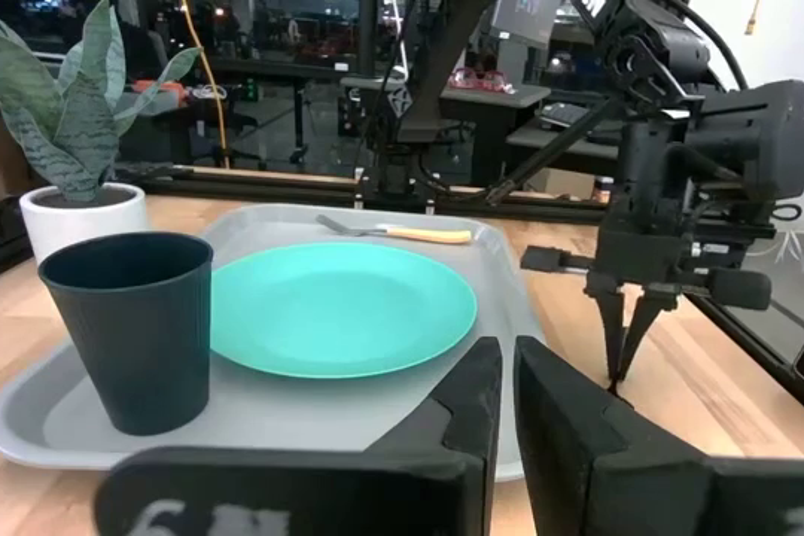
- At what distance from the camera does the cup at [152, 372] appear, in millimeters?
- Close to 273 millimeters.
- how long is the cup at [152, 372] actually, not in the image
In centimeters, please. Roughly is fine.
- Maybe 12 centimeters.
